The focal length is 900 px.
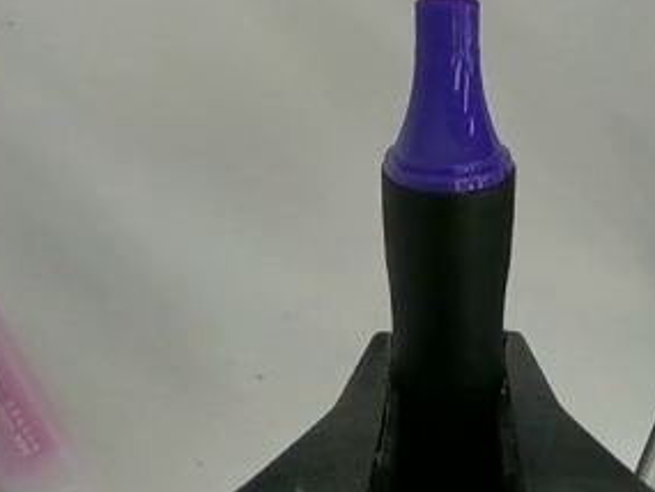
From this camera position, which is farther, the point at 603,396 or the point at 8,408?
the point at 603,396

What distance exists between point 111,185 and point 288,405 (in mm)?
102

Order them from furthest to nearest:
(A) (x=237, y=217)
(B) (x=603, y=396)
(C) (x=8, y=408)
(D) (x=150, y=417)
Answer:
(B) (x=603, y=396) > (A) (x=237, y=217) > (D) (x=150, y=417) > (C) (x=8, y=408)

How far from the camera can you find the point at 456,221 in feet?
0.341

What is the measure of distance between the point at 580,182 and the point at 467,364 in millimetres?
373

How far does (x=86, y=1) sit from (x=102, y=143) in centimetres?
6.4

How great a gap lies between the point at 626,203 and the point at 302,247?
204 mm

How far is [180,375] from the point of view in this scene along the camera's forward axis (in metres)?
0.320

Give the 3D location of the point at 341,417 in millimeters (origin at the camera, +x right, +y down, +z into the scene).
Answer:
(2, 20, 108)

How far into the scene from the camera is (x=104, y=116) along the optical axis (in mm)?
350

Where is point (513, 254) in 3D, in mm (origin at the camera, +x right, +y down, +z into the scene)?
(88, 4, 418)

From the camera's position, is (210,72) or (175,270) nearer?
(175,270)

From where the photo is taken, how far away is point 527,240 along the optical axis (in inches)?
16.77

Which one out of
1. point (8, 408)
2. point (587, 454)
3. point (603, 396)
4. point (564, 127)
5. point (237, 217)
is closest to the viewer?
point (587, 454)

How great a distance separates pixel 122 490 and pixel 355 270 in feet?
0.416

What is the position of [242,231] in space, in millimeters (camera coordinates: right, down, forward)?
(-32, -6, 356)

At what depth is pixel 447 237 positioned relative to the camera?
0.105m

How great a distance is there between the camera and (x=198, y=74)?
378 mm

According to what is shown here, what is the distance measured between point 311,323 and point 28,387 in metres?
0.107

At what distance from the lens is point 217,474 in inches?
12.23

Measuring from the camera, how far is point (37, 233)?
31.9cm

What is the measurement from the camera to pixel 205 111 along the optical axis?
0.372 meters

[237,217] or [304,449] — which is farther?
[237,217]
